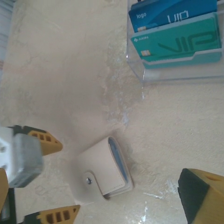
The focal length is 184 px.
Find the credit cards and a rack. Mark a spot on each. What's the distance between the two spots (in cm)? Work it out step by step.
Credit cards: at (177, 32), depth ≈ 18.9 cm
Rack: at (186, 73), depth ≈ 21.9 cm
Difference across the image ≈ 4.4 cm
Depth difference = 21.9 − 18.9 = 3.0 cm
Straight-line distance = √(difference across the image² + depth difference²) = √(4.4² + 3.0²) = 5.3 cm
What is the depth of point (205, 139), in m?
0.200
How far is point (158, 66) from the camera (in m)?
0.233
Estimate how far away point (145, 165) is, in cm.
24.3
